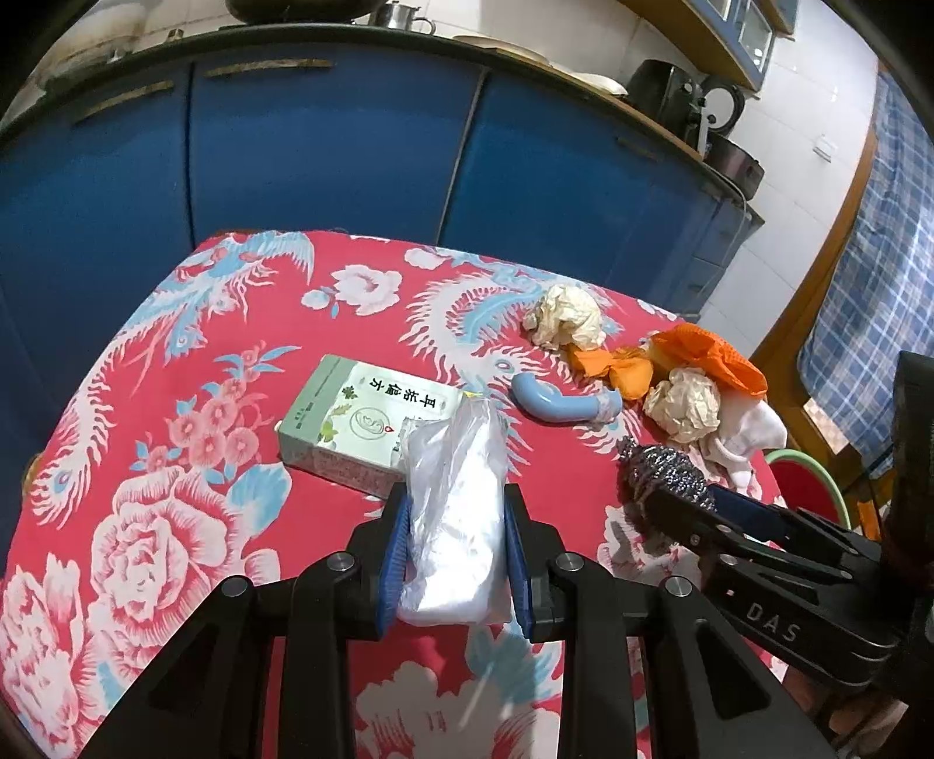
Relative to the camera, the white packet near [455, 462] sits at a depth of 10.8 centimetres.
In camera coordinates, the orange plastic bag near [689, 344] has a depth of 21.0 centimetres.
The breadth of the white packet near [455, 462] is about 2.8 centimetres.
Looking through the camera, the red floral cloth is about 12.9 centimetres away.
